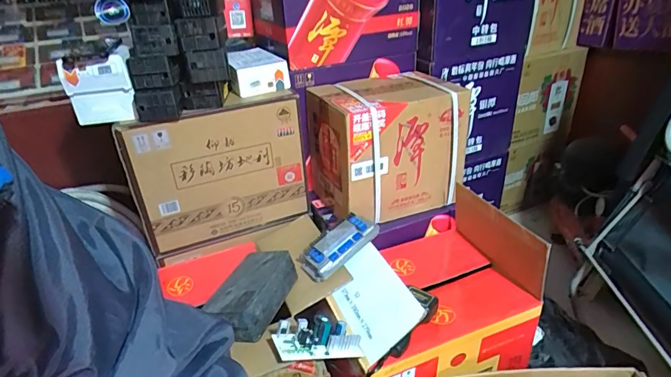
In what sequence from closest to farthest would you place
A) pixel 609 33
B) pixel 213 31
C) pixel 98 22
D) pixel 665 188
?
pixel 213 31
pixel 665 188
pixel 98 22
pixel 609 33

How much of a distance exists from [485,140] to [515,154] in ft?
0.89

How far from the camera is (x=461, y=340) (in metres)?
0.76

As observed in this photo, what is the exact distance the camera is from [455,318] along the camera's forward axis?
31.26 inches

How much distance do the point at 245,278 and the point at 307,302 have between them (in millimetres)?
133

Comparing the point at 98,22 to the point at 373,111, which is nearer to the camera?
the point at 373,111

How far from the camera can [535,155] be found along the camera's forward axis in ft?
4.88

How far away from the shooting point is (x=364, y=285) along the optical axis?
0.81 meters

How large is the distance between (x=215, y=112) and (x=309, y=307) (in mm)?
442

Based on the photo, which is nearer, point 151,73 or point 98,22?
point 151,73

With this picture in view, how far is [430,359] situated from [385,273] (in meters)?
0.17

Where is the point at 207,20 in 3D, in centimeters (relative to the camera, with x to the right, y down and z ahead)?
(-23.5, -30.9, 76.2)

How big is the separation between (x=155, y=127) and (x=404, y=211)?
0.57m

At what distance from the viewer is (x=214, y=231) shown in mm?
969

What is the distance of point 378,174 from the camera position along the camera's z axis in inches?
35.83

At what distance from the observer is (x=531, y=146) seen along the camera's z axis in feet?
4.72

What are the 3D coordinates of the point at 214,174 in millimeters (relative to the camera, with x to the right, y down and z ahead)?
(-266, -31, 909)

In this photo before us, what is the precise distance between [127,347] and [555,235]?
141.5 centimetres

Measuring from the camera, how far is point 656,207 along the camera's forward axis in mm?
865

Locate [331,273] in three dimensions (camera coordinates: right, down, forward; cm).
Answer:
(-0.8, 17.3, 84.5)

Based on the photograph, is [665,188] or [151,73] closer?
[151,73]

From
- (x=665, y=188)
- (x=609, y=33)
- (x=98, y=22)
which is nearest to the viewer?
(x=665, y=188)

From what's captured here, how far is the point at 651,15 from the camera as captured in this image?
1193mm
